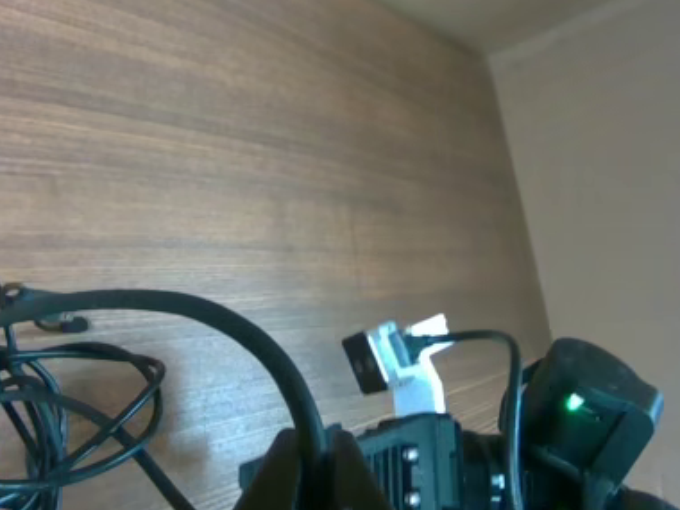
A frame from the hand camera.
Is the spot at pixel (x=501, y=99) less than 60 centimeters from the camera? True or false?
false
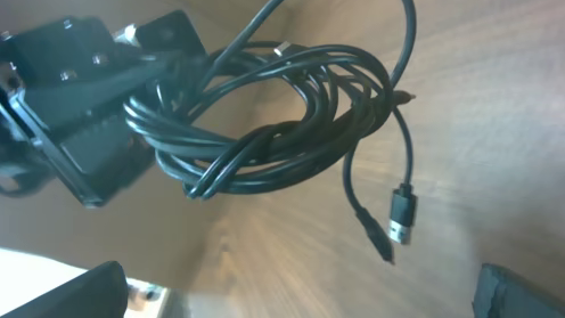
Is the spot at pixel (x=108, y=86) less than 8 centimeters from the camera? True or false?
false
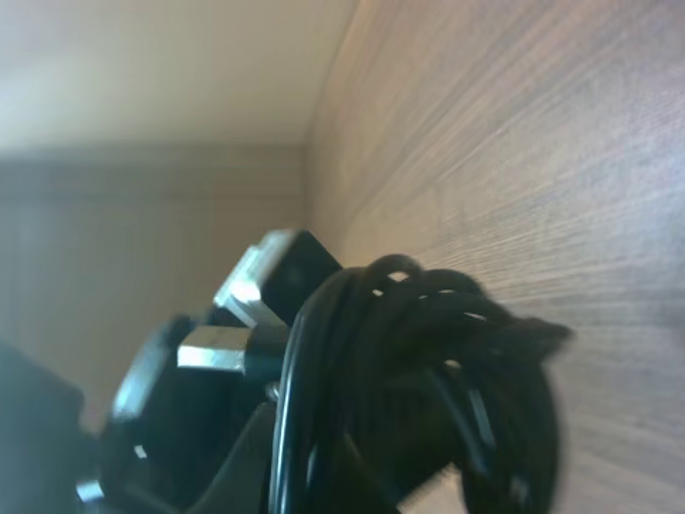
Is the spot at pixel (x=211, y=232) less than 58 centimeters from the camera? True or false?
false
